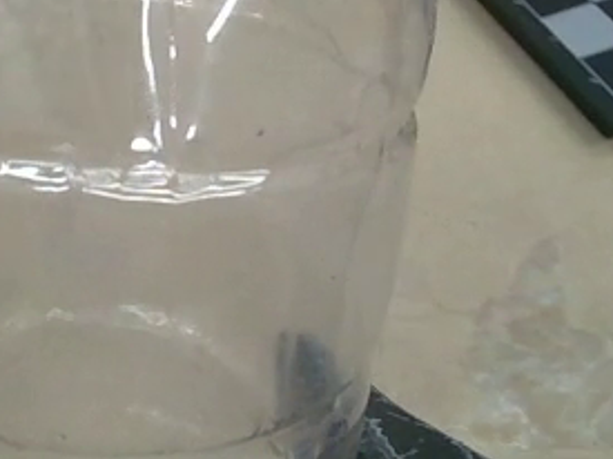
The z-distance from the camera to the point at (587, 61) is 505 millimeters.
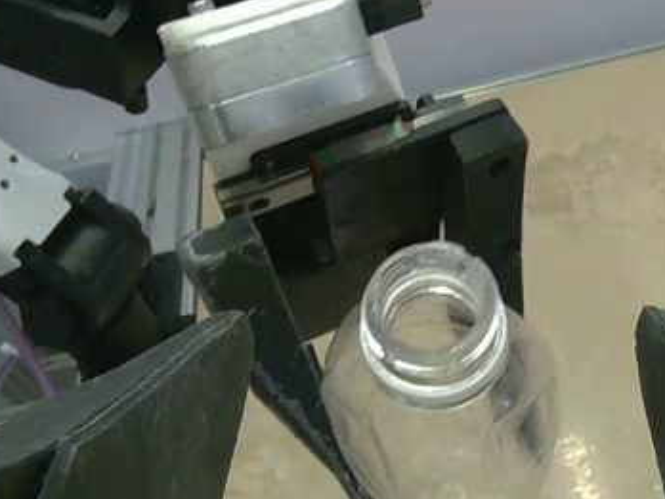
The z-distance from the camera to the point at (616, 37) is 757 millimeters.
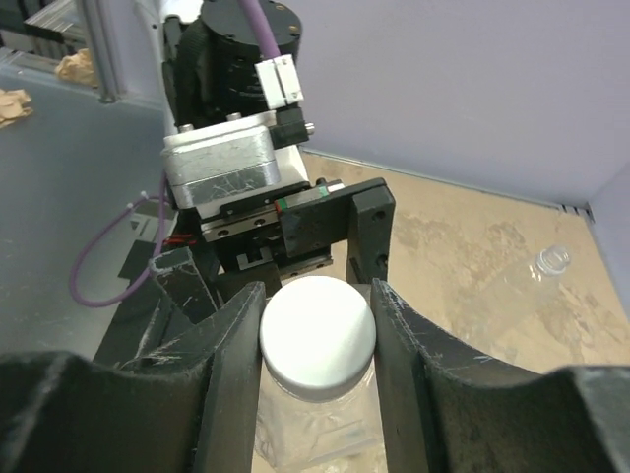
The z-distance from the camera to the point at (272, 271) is 243 millimeters.
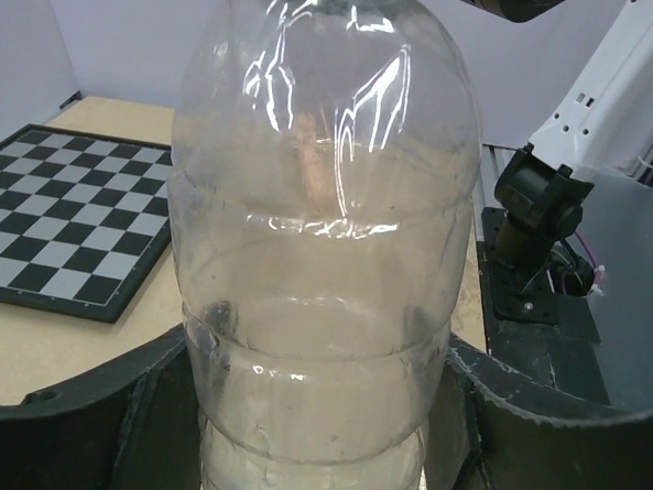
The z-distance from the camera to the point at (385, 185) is 67 millimeters.
